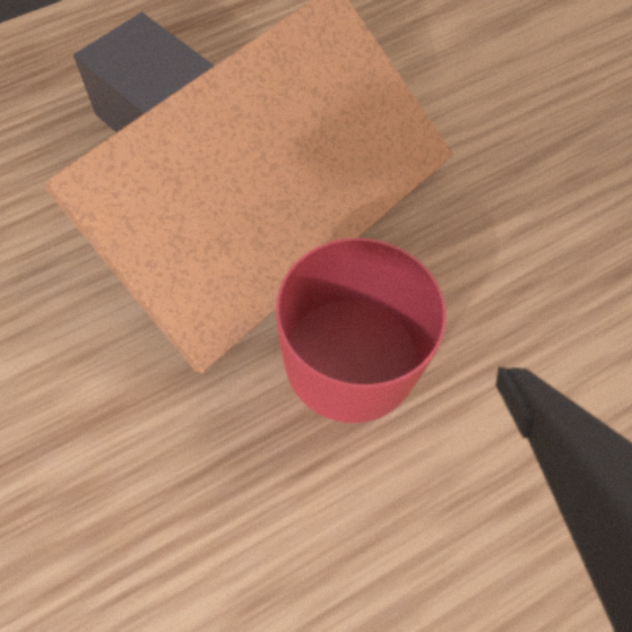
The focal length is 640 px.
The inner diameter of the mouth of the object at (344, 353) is 62mm.
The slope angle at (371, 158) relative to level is 32 deg.
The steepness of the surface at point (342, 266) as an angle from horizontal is 87 deg.
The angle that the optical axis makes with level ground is 62 deg.
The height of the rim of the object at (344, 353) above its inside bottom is 45mm.
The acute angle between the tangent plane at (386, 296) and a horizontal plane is 86 deg.
